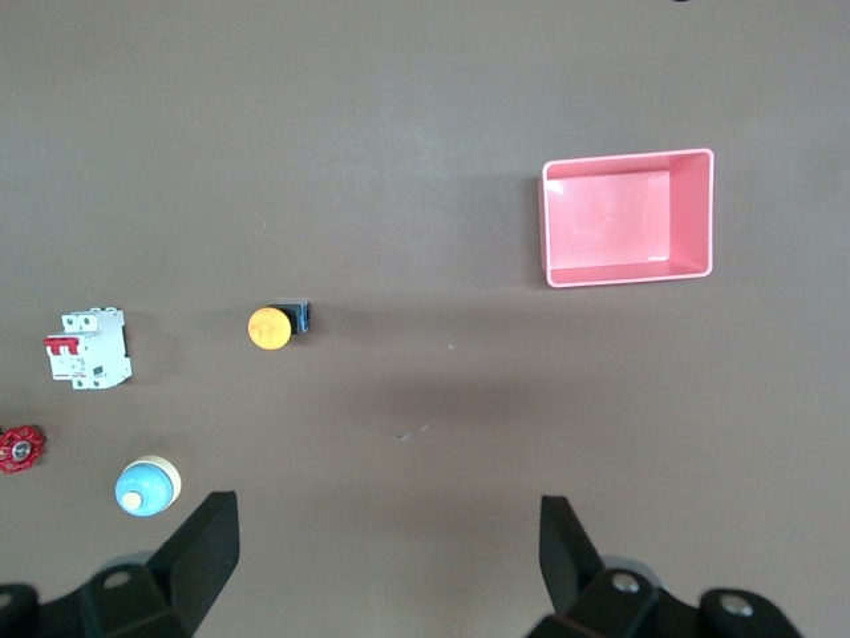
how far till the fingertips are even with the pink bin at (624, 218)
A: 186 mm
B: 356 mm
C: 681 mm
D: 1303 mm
B
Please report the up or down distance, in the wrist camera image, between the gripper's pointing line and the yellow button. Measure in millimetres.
18 mm up.
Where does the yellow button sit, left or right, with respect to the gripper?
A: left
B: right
A
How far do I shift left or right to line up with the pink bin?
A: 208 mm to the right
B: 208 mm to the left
A
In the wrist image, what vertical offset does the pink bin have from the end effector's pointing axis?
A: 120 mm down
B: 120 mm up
B
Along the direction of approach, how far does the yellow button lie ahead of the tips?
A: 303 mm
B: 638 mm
A
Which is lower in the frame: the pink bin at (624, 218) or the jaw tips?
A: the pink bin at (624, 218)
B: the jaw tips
B
